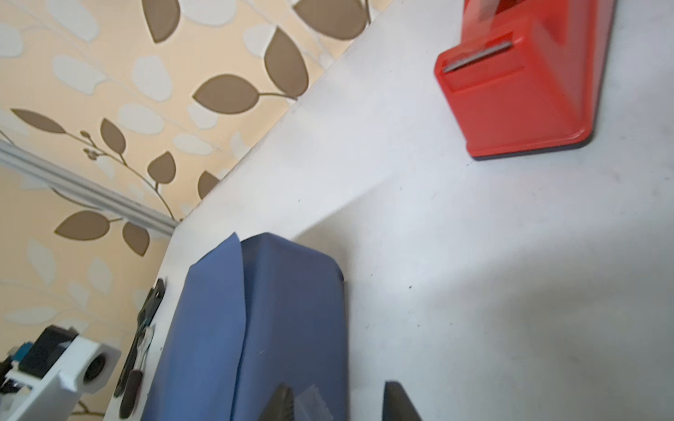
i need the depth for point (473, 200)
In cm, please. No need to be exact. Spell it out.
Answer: eighteen centimetres
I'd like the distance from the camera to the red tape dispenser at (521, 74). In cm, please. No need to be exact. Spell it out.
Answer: thirteen centimetres
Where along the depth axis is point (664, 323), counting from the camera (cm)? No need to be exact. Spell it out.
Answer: eleven centimetres
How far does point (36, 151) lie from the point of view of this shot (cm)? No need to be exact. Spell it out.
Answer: sixty-six centimetres
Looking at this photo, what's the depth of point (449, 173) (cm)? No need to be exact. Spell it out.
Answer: twenty-one centimetres
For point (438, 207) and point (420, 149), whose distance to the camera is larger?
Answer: point (420, 149)
